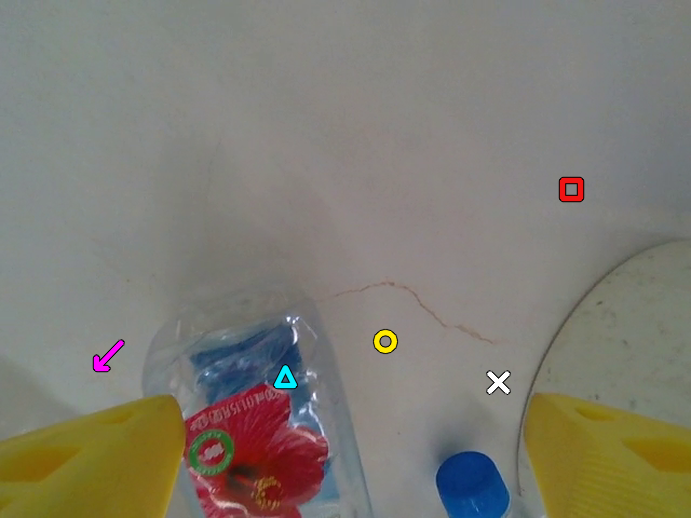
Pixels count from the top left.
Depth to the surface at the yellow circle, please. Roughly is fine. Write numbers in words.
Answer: One hundred eighty-nine millimetres.
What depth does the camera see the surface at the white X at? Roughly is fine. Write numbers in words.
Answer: Two hundred seventeen millimetres.
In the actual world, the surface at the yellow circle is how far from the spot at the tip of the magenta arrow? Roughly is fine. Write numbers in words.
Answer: One hundred fourteen millimetres.
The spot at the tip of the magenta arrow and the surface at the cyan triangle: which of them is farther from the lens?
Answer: The spot at the tip of the magenta arrow.
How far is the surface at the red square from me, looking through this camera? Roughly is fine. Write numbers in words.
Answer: Two hundred twelve millimetres.
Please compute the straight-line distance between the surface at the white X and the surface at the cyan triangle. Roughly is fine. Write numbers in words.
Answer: One hundred thirty-five millimetres.
